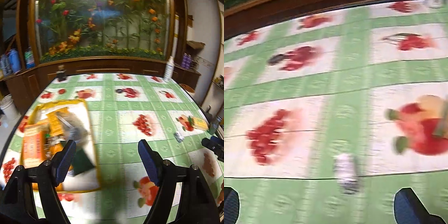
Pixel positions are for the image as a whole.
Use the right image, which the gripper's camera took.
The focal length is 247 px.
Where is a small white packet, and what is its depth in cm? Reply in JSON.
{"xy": [347, 171], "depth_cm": 20.9}
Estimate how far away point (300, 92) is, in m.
0.356
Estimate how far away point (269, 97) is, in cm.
37.0
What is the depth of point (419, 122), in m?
0.247
